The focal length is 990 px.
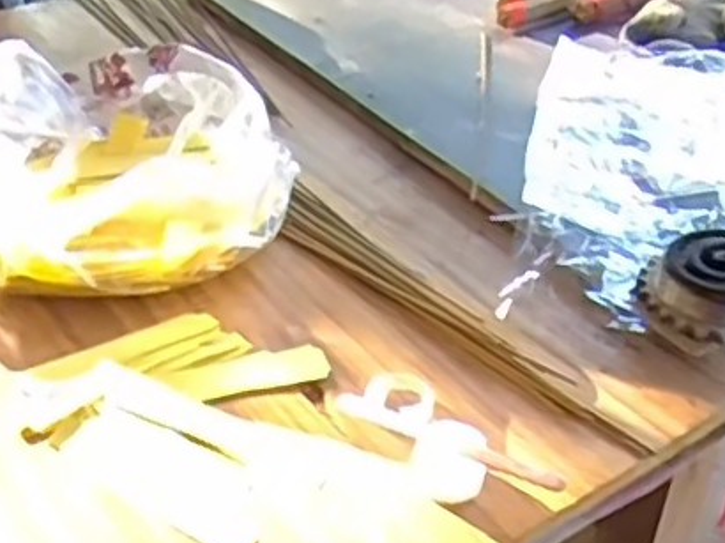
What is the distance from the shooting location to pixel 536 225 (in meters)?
0.65

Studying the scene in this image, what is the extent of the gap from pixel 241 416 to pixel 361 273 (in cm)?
14.8

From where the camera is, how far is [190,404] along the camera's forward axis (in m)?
0.55

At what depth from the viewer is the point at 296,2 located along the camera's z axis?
1.00 meters

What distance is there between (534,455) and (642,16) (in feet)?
1.80

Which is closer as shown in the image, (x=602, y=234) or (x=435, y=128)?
(x=602, y=234)

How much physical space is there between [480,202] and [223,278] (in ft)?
0.63

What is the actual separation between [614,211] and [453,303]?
0.14 metres

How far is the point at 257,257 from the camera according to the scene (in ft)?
2.18

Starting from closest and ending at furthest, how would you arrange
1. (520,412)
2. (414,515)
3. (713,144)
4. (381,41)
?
1. (414,515)
2. (520,412)
3. (713,144)
4. (381,41)

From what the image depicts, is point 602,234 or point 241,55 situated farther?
point 241,55

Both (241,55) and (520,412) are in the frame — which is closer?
(520,412)

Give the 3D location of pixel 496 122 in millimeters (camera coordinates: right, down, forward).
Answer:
(106, -118, 788)

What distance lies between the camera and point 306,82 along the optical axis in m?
0.87

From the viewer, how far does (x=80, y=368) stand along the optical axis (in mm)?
567

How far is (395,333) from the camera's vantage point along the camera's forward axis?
61.2cm

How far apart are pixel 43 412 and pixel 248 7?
0.56 metres

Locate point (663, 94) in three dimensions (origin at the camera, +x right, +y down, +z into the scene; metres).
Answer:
(0.245, -0.144, 0.804)

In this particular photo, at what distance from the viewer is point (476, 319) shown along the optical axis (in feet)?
2.05

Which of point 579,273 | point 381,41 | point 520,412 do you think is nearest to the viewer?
point 520,412

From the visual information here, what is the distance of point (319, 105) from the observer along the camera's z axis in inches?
33.14

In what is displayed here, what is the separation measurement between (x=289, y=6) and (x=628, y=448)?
0.62 metres

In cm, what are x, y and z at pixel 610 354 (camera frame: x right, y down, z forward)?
(15.1, 5.1, 60.3)
